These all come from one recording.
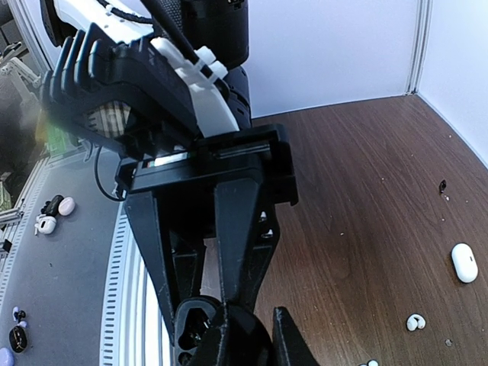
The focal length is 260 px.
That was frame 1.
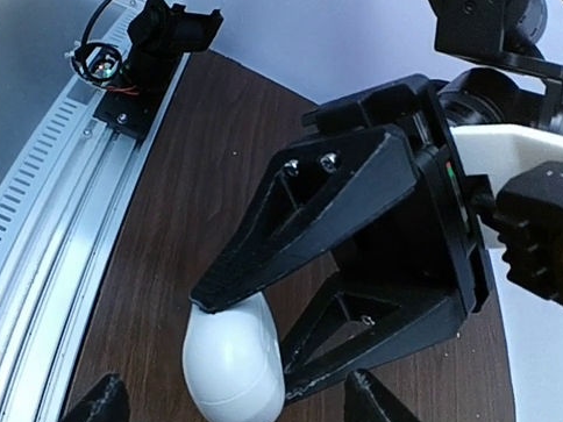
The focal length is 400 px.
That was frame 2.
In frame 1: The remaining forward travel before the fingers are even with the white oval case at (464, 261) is sixteen centimetres.
